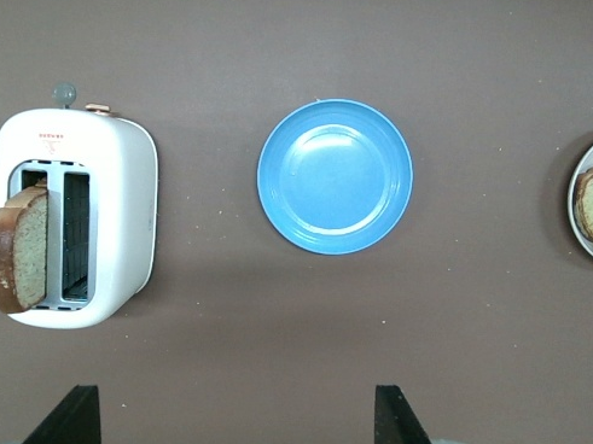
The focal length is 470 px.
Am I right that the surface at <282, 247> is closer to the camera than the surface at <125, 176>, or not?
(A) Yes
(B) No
(B)
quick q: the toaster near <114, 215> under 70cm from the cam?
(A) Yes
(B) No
(A)
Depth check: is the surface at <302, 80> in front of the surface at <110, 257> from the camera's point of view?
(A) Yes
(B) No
(B)
